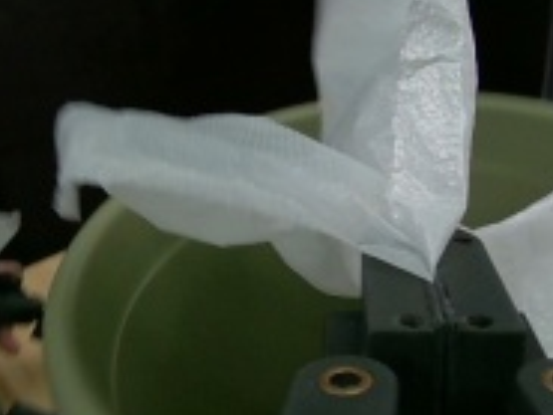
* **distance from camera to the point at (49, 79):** 121.4 centimetres
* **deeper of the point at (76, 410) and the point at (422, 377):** The point at (76, 410)
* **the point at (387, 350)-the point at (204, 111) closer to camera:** The point at (387, 350)
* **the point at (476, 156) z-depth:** 27.7 centimetres
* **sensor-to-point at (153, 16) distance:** 127.8 centimetres
